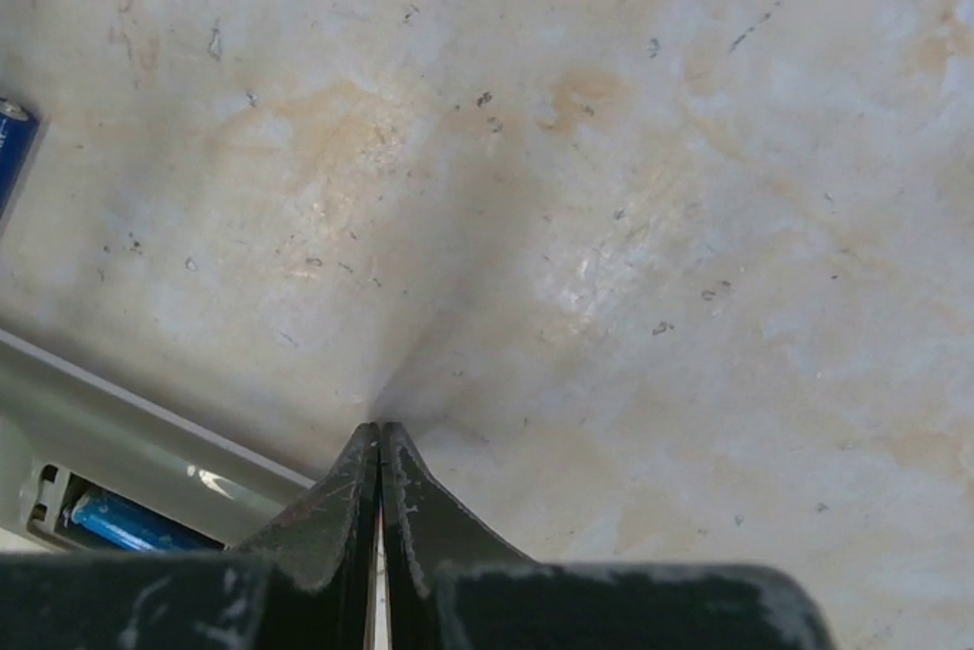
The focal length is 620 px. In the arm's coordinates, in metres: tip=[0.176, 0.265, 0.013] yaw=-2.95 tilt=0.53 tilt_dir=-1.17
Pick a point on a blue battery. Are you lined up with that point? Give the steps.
Blue battery: pixel (6, 122)
Going straight down, the gripper lands at: (383, 430)
Error right in the picture ≈ -0.075 m
Error up in the picture ≈ 0.070 m
Picture right, in the arm's axes = (cos(yaw), sin(yaw)) = (cos(-2.95), sin(-2.95)) = (-0.982, -0.190)
Picture up, in the arm's axes = (-sin(yaw), cos(yaw)) = (0.190, -0.982)
Move = error right × picture right + error up × picture up = -0.075 × (-0.982, -0.190) + 0.070 × (0.190, -0.982) = (0.087, -0.054) m
New position = tip + move = (0.176, 0.265) + (0.087, -0.054) = (0.263, 0.211) m
Length of the move = √(0.087² + (-0.054)²) = 0.102 m
Lined up (within 0.02 m)? 0.102 ≥ 0.02, so no
